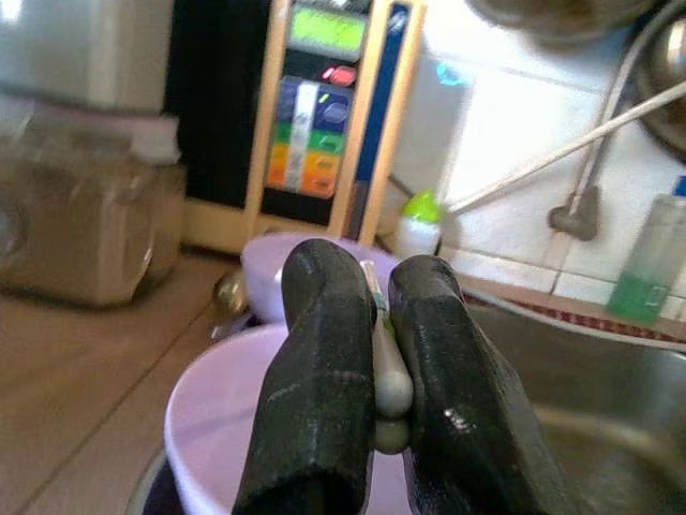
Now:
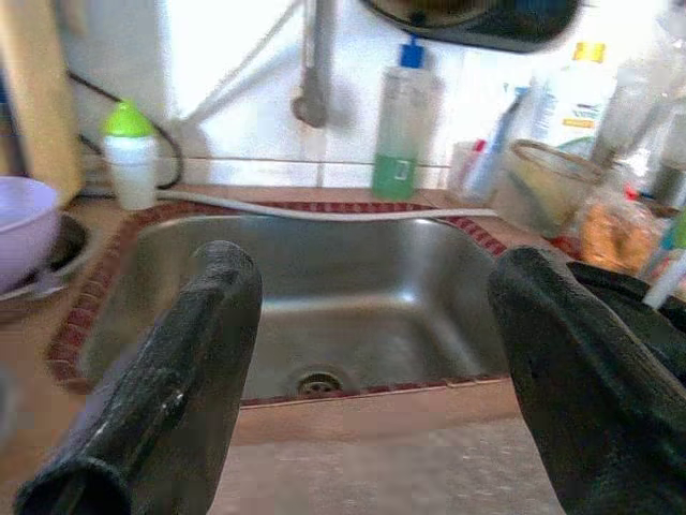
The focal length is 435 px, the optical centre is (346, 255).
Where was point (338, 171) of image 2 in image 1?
[575, 282]
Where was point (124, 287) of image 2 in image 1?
hidden
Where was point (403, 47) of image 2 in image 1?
[683, 178]
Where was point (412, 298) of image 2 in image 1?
[647, 436]
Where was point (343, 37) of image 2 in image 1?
[617, 159]
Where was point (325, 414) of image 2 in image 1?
out of view
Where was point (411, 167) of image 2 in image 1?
[665, 295]
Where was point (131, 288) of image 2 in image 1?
hidden
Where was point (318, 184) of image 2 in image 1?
[551, 290]
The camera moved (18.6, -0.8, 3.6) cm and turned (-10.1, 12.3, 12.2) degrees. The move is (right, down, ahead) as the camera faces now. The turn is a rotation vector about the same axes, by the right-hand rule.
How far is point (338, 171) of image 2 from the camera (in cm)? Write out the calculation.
Match in image 1: (575, 282)
Lens distortion: small
Corrected for the turn = (575, 282) rotated by (10.1, -12.3, -12.2) degrees = (462, 170)
Shift in x = 462 − 338 = 124 px
Pixels from centre = 462 − 346 = 116 px
Depth = (focal length × move right − pixels from centre × move ahead) / shift = (435 × 18.6 − 116 × 3.6) / 124 = (8091 − 417.6) / 124 = 7673.4 / 124 = 61.9 cm
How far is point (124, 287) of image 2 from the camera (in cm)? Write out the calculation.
Match in image 1: hidden, so can't triangulate
Estimated depth ≈ 38.4 cm
